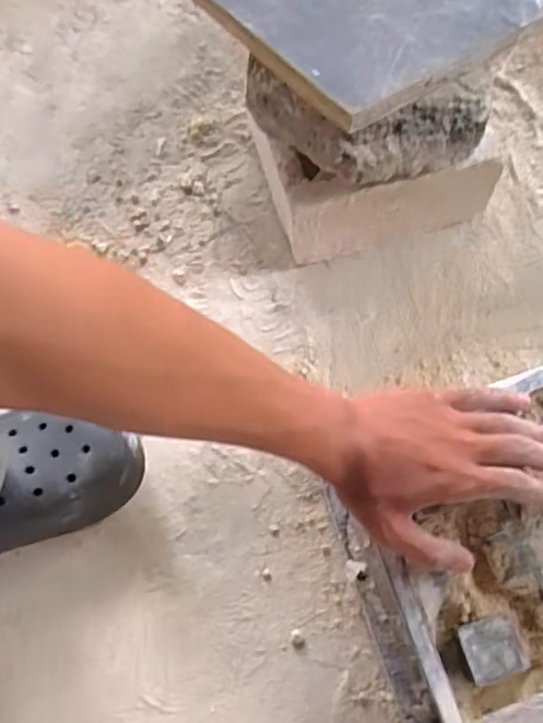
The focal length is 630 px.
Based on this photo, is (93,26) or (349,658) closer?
(349,658)

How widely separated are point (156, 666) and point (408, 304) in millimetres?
400

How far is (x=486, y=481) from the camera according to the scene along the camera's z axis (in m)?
0.39

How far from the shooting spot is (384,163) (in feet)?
1.68

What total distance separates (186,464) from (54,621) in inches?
6.84

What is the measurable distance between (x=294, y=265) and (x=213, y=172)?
5.44 inches

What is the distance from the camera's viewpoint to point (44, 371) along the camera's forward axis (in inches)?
9.28

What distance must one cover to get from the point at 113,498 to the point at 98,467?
33 millimetres

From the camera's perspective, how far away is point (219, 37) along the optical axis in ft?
2.35

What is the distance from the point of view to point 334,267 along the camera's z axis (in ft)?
2.06

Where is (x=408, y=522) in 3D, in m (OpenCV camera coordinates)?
(0.088, 0.105, 0.403)

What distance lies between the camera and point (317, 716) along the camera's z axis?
1.709ft

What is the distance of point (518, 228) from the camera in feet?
2.08

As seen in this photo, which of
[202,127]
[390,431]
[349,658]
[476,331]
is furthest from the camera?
[202,127]

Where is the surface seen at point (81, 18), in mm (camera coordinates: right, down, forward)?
(-214, -386, 741)

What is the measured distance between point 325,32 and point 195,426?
0.34 metres

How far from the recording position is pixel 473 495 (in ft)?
1.29

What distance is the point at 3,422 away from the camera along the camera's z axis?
53.7 centimetres

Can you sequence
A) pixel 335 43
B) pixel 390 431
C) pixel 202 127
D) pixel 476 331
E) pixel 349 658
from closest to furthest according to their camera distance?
pixel 390 431
pixel 335 43
pixel 349 658
pixel 476 331
pixel 202 127

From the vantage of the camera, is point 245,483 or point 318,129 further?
point 245,483

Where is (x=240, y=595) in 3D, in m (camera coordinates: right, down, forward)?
(-0.026, 0.208, 0.550)

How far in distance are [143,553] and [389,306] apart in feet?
1.06

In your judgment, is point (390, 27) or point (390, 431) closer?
point (390, 431)
